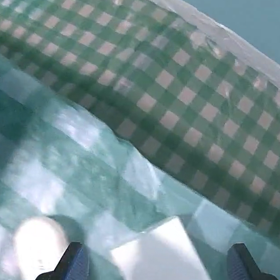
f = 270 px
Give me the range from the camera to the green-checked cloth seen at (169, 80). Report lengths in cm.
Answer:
57.5 cm
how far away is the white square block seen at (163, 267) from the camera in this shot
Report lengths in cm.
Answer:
15.8 cm
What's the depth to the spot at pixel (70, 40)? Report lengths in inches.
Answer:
24.2 in
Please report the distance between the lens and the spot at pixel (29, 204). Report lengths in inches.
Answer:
7.5 in
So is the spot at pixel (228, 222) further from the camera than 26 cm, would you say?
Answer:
no
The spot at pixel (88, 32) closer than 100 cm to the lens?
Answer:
yes
